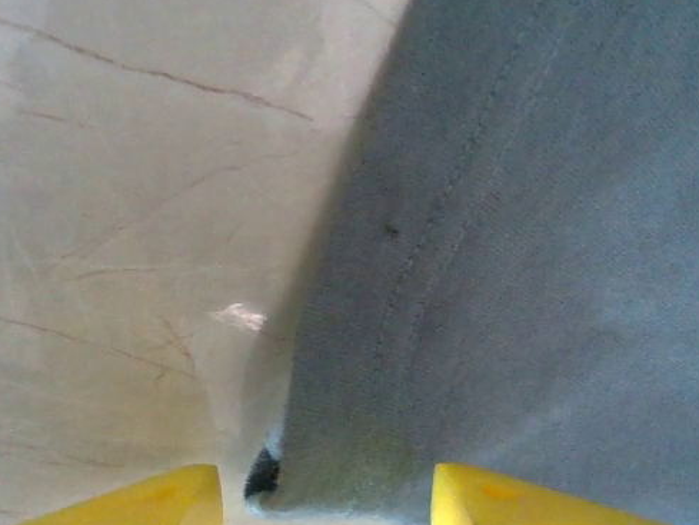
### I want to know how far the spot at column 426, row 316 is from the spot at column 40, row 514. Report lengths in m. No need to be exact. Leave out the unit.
0.07

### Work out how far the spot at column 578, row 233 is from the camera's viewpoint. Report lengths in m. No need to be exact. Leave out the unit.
0.09

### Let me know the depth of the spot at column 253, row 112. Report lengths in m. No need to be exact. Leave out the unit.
0.07

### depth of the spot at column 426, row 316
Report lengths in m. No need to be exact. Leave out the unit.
0.09

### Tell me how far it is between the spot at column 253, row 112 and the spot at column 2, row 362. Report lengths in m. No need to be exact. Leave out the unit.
0.05

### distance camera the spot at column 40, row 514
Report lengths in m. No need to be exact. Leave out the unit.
0.09

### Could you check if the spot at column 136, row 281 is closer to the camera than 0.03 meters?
no

